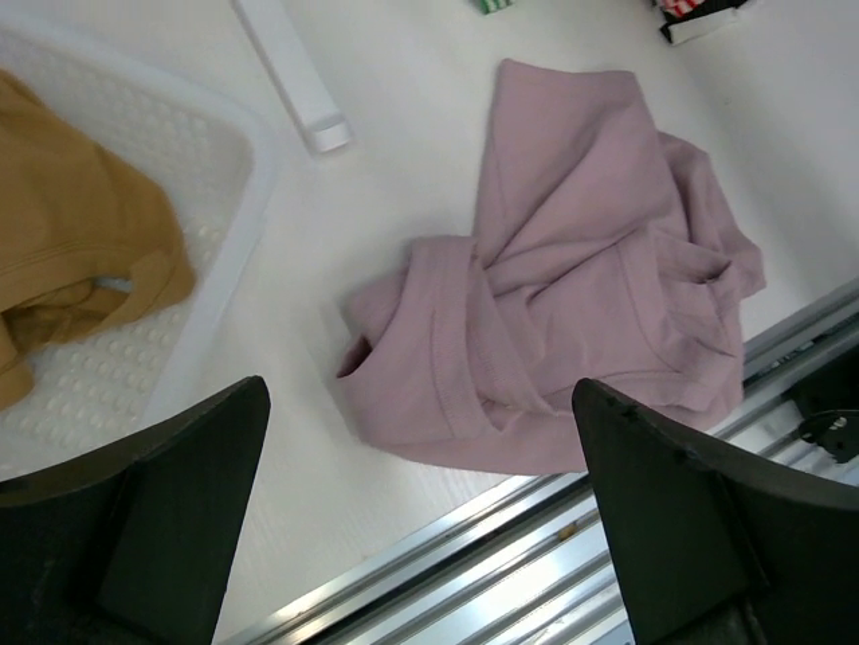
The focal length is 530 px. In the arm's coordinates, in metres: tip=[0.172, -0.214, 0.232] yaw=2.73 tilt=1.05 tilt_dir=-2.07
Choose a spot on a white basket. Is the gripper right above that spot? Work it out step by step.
White basket: at (105, 386)
Going straight down, the gripper lands at: (378, 409)
Offset right in the picture ≈ -0.175 m
Offset up in the picture ≈ 0.012 m
Picture right, in the arm's axes = (cos(yaw), sin(yaw)) = (cos(2.73), sin(2.73)) = (-0.916, 0.400)
Picture up, in the arm's axes = (-sin(yaw), cos(yaw)) = (-0.400, -0.916)
Move = offset right × picture right + offset up × picture up = -0.175 × (-0.916, 0.400) + 0.012 × (-0.400, -0.916) = (0.155, -0.081) m
New position = tip + move = (0.172, -0.214) + (0.155, -0.081) = (0.327, -0.295) m
Length of the move = √(0.155² + (-0.081)²) = 0.175 m
Lined up (within 0.02 m)? 0.175 ≥ 0.02, so no
